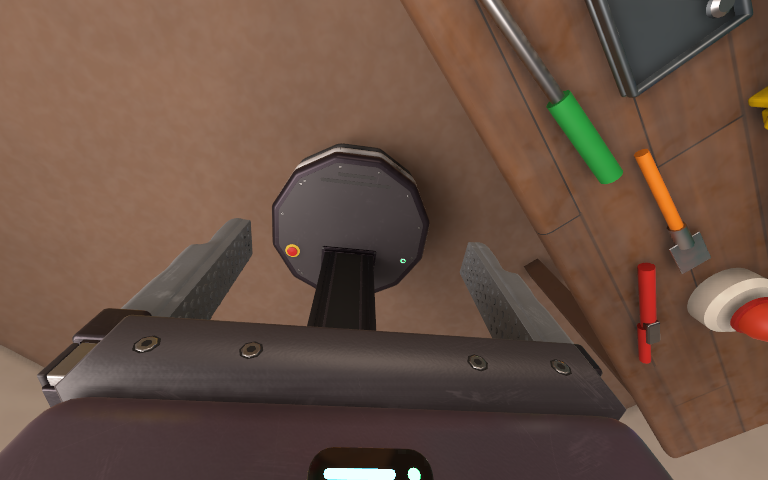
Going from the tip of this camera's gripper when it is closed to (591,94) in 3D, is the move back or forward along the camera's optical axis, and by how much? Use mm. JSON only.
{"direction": "forward", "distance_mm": 212}

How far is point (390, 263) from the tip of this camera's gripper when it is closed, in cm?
91.6

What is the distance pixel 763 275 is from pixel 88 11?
1.74 metres

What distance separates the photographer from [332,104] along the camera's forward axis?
1077 mm

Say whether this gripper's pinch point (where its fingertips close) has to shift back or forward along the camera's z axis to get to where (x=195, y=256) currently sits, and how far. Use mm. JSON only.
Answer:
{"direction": "back", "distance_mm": 47}

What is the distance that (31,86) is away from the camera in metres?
1.01

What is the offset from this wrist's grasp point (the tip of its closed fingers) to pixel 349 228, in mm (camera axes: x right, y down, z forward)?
(-100, -41, 845)

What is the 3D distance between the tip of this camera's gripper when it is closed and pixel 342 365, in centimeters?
10.0

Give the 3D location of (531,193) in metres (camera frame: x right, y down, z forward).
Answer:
(0.204, -0.064, 0.430)

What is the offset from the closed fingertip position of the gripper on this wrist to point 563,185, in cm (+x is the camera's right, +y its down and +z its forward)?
(25.8, -7.9, 26.3)

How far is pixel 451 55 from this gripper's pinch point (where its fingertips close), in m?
0.30

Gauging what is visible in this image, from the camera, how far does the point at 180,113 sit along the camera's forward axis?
106.5 centimetres

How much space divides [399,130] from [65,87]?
3.627 feet

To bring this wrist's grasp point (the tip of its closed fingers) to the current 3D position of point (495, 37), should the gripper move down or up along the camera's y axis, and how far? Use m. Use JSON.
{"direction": "up", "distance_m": 0.228}

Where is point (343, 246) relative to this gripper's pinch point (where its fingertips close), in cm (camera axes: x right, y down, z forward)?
(-12.3, 1.8, 87.3)

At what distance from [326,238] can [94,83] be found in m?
0.91

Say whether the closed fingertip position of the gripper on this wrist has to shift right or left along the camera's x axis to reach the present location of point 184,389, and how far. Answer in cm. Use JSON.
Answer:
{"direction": "left", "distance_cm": 2.5}

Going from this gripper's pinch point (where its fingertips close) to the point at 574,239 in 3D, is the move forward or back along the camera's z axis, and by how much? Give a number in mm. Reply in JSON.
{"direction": "forward", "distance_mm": 303}

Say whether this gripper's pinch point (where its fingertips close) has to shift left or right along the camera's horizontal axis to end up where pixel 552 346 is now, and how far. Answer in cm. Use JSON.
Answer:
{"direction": "right", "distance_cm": 5.5}

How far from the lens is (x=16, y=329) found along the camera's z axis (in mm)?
1437
